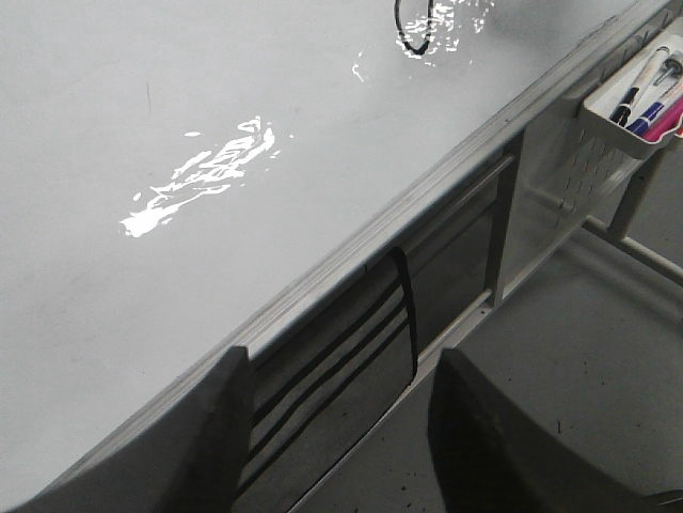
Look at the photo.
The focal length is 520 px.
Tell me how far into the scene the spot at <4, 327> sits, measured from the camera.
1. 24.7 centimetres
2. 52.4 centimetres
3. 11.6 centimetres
1

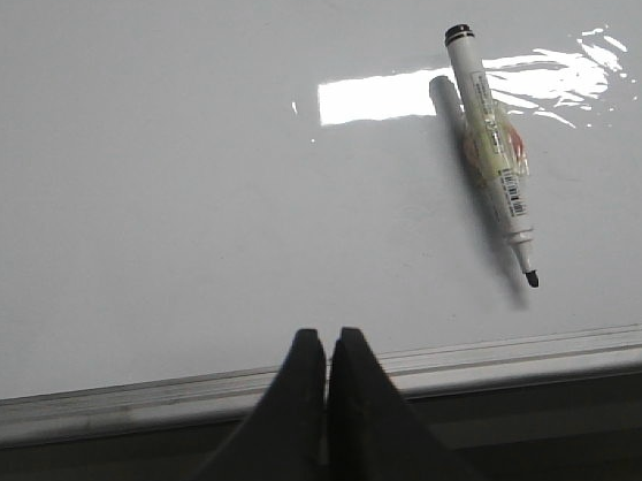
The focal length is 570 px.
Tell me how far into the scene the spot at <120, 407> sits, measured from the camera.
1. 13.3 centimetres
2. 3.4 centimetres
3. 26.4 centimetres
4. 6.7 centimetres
3

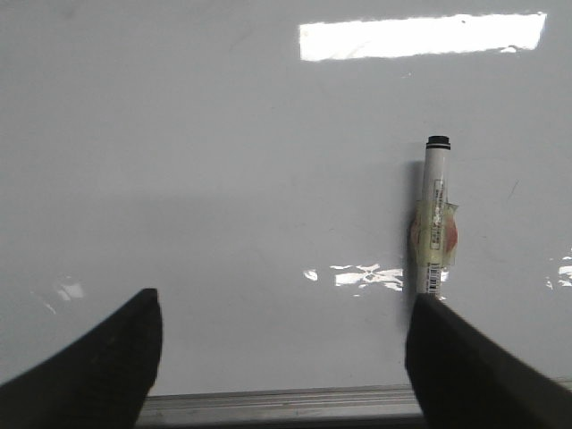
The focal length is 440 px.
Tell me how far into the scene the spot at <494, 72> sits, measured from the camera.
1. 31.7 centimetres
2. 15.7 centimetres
1

